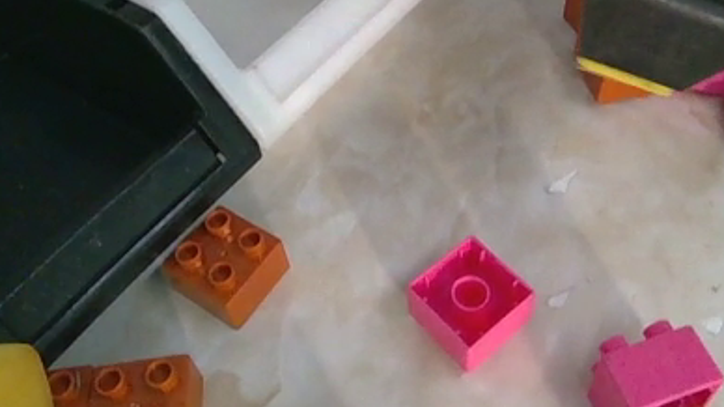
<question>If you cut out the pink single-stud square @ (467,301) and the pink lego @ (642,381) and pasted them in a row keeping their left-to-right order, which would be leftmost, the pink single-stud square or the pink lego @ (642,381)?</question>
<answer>the pink single-stud square</answer>
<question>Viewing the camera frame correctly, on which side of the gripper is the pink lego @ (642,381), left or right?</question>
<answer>right</answer>
